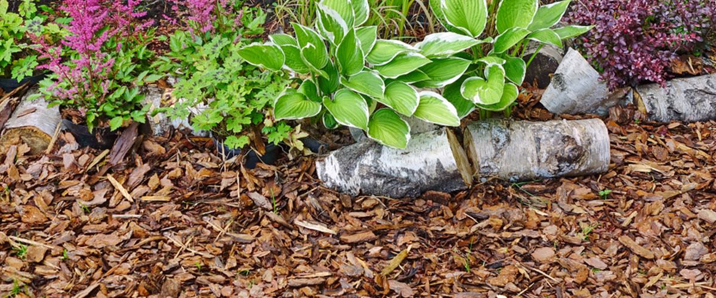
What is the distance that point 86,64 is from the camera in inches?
114

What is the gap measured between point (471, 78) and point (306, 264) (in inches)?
49.9

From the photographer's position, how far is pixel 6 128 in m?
3.18

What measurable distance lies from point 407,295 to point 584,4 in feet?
7.48

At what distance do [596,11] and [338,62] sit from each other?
68.0 inches

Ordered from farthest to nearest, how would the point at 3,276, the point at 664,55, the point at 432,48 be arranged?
the point at 664,55 → the point at 432,48 → the point at 3,276

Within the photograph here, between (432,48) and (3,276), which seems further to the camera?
(432,48)

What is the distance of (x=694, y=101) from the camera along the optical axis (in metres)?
3.50

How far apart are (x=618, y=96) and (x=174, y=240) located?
2743 mm

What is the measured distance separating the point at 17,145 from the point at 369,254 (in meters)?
2.14

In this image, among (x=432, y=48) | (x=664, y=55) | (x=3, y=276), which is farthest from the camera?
(x=664, y=55)

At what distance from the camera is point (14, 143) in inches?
126

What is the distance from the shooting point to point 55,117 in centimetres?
329

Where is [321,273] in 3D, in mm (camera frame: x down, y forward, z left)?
(549, 2477, 159)

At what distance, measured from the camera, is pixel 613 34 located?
334cm

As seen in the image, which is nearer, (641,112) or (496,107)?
(496,107)

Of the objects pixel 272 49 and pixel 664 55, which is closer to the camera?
pixel 272 49

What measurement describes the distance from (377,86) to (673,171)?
1.74m

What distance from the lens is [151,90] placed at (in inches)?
135

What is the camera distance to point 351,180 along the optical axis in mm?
2941

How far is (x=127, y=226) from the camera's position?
2.71 meters

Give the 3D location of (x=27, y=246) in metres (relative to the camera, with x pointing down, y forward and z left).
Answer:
(0.44, 2.54, 1.50)

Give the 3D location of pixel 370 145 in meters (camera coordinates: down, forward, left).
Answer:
(-0.02, 2.97, -0.06)
